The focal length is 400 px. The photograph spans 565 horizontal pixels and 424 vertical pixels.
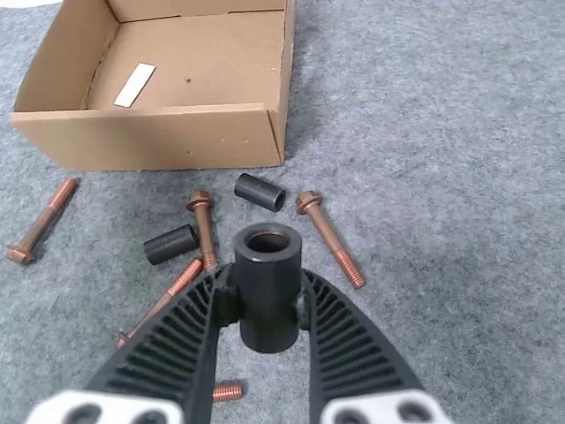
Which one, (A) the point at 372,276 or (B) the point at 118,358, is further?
(A) the point at 372,276

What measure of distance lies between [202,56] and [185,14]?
0.201 ft

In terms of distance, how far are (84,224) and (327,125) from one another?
0.674 feet

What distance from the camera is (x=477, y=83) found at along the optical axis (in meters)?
0.325

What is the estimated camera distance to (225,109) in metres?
0.258

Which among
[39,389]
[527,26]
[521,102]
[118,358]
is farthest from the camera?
[527,26]

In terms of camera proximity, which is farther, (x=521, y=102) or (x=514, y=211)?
(x=521, y=102)

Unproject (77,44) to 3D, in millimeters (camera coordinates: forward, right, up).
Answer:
(357, -191, 150)

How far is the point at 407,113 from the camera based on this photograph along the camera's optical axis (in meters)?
0.319

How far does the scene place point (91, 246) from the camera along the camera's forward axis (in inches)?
11.76

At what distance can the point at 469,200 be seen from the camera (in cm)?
28.0

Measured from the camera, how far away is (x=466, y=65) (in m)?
0.335

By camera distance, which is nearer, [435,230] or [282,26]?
[435,230]

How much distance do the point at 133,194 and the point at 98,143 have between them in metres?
0.047

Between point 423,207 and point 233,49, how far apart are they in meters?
0.231

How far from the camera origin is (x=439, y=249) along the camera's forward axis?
26.6cm

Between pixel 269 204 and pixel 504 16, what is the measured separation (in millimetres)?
277

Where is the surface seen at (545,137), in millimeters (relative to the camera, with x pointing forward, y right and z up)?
(295, 188, 55)

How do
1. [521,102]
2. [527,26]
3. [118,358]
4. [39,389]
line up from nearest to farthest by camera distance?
1. [118,358]
2. [39,389]
3. [521,102]
4. [527,26]

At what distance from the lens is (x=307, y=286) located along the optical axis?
122mm

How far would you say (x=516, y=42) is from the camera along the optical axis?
341 millimetres

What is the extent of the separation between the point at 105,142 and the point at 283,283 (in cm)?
22.7

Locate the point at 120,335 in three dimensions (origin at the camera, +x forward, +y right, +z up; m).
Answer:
(0.260, -0.111, -0.080)
